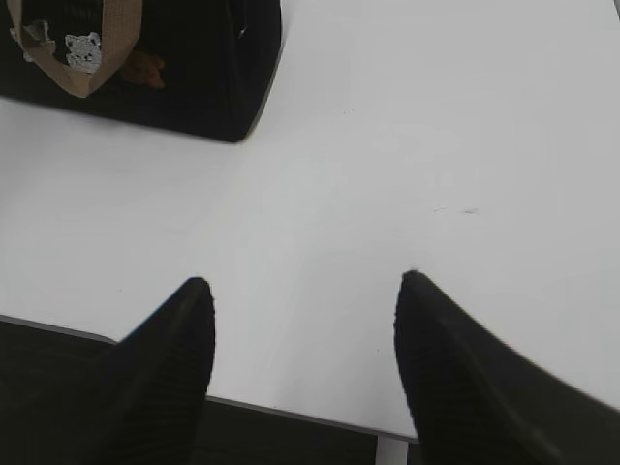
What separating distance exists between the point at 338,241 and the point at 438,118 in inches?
6.16

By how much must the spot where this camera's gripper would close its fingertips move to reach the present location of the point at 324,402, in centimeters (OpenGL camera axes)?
(0.8, -8.9, -17.1)

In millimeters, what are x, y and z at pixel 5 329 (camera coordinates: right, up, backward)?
(-198, -74, -309)

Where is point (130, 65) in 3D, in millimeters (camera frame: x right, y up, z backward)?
(-140, 115, -369)

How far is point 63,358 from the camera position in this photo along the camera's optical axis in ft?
0.98

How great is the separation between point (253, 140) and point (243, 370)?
193mm

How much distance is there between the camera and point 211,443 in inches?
11.04

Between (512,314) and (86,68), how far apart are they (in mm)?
368

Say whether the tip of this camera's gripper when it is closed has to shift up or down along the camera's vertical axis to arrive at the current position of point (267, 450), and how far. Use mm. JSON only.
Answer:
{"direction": "down", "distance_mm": 111}

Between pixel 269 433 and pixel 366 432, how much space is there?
0.188 ft

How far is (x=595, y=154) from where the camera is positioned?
1.328 feet

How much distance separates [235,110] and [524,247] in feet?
0.81

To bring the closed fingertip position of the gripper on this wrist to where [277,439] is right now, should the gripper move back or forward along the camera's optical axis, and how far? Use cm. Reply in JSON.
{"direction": "forward", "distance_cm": 16.0}

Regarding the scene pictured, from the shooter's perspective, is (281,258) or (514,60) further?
(514,60)

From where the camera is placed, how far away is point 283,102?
43.1 centimetres

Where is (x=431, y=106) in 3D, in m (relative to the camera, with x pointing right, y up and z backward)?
(0.108, 0.099, -0.431)

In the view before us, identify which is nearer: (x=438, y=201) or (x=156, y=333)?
(x=156, y=333)

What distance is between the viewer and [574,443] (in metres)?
0.06

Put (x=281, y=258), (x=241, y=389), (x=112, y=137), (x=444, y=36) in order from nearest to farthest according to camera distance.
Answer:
1. (x=241, y=389)
2. (x=281, y=258)
3. (x=112, y=137)
4. (x=444, y=36)

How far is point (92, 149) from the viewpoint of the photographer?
15.60 inches

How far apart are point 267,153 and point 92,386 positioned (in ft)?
1.10

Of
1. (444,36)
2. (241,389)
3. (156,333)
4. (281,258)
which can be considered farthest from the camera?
(444,36)

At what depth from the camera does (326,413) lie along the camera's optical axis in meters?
0.29

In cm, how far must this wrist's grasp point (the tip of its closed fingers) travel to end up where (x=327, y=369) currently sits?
19.7

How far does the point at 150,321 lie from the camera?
0.10 metres

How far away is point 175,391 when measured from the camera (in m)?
0.09
